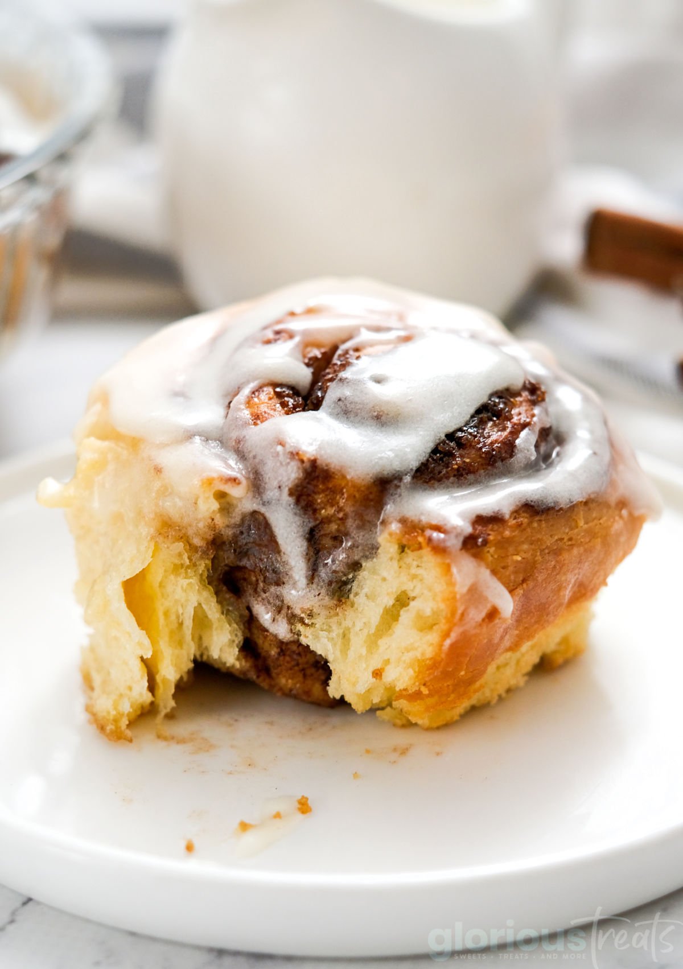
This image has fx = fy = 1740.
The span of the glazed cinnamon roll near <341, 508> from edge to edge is 9.0 centimetres.
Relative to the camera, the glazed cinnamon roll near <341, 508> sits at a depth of 26.2 centimetres.
